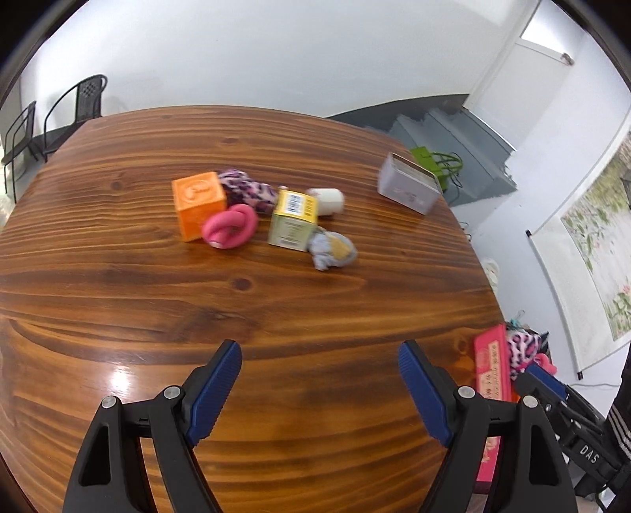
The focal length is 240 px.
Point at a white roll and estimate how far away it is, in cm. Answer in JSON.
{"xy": [326, 201], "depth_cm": 31.0}
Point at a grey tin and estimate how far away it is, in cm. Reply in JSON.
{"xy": [410, 184], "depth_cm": 38.6}
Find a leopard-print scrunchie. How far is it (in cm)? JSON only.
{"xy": [247, 190], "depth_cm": 27.2}
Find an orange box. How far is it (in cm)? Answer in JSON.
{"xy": [198, 205], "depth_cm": 22.1}
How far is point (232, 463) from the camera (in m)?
0.15
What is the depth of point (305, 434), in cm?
18.7
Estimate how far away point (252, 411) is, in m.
0.19
